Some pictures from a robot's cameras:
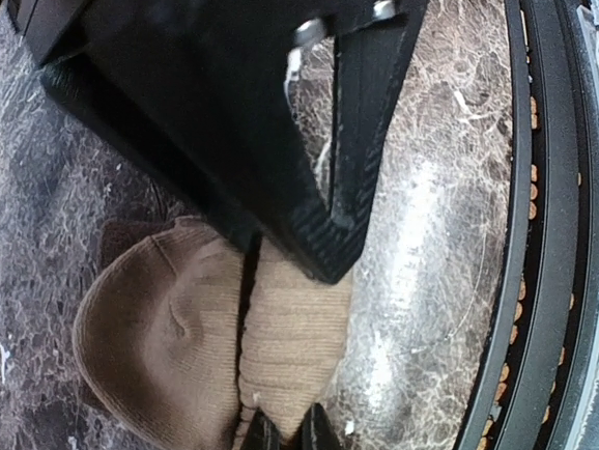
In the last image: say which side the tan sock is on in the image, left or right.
left
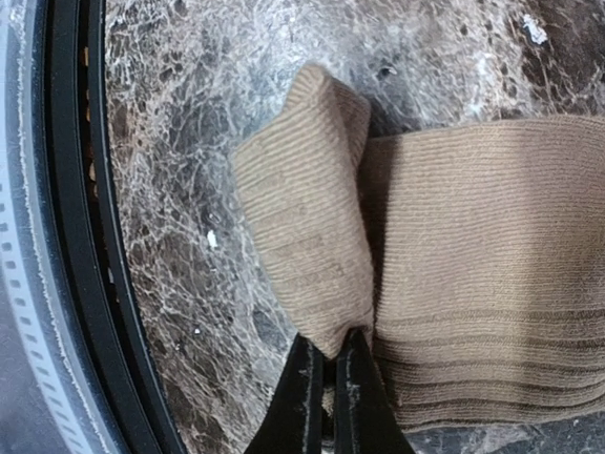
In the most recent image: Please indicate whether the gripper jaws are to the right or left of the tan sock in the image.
left
